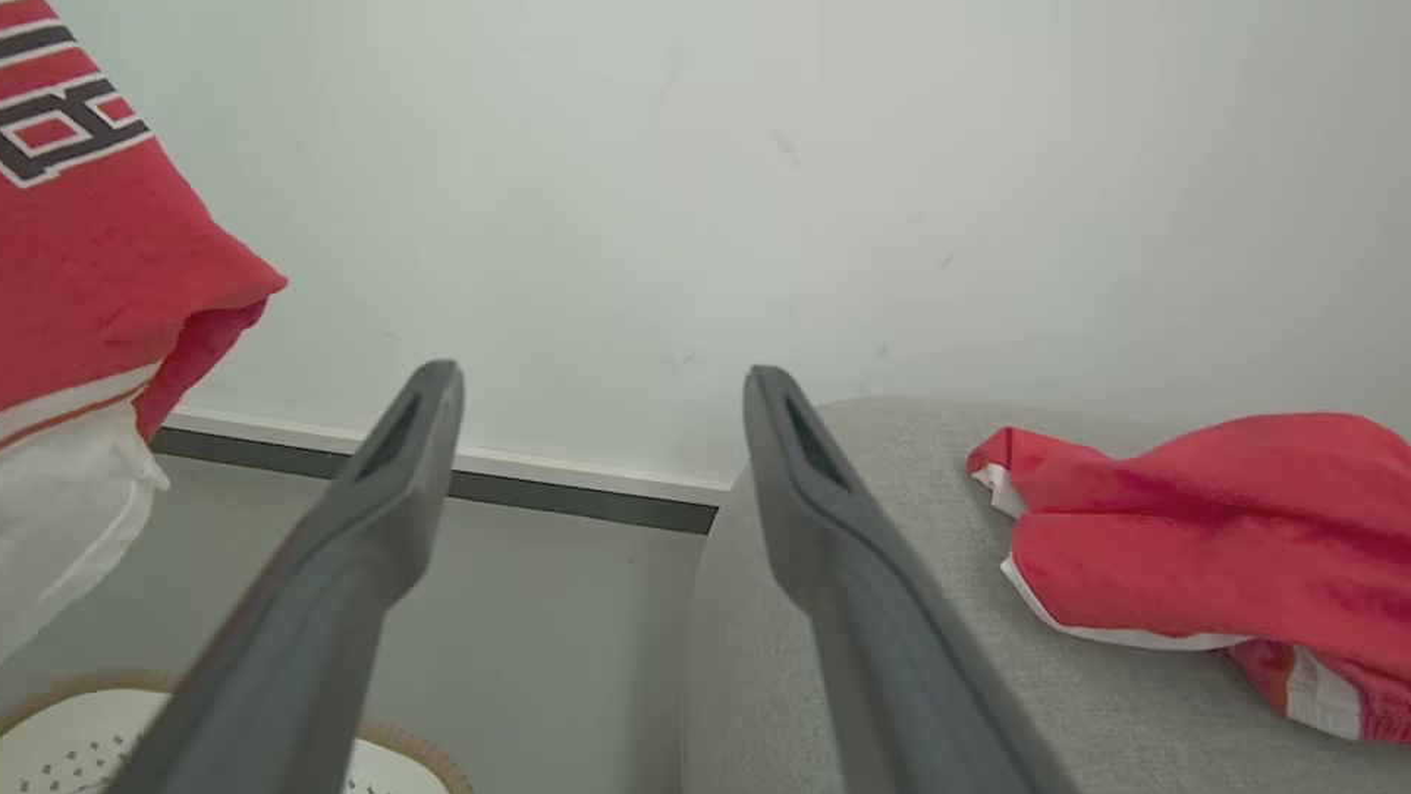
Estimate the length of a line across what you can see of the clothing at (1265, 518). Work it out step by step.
Actual size ≈ 9.4 cm
Opposite edges: (1249, 676), (1277, 415)
Size in pixels = √((1277 - 1249)² + (676 - 415)²) = 262 px
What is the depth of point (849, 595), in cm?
7.3
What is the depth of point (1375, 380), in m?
0.645
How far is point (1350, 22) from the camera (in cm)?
51.4
